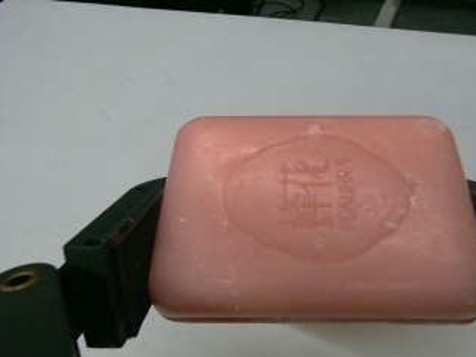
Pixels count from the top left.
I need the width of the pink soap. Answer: 4.8 centimetres
